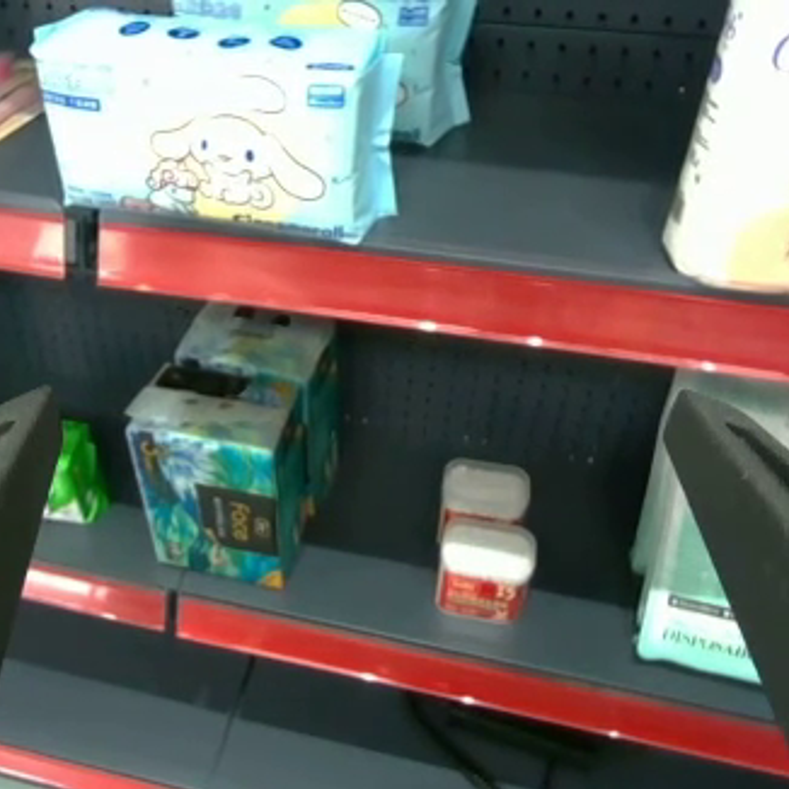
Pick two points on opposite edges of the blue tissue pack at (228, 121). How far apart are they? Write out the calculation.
Actual size ≈ 20.5 cm
Endpoints: (41, 100), (385, 139)
Size in pixels = √((385 - 41)² + (139 - 100)²) = 346 px
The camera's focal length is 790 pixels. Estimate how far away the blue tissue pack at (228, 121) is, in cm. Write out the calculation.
Distance from the camera = focal length · actual size / size in pixels = 790 · 20.5 / 346 = 46.8 cm
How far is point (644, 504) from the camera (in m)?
0.77
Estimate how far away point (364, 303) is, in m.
0.48
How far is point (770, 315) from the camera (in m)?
0.43
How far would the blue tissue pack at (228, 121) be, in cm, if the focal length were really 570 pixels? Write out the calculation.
Distance from the camera = focal length · actual size / size in pixels = 570 · 20.5 / 346 = 33.8 cm
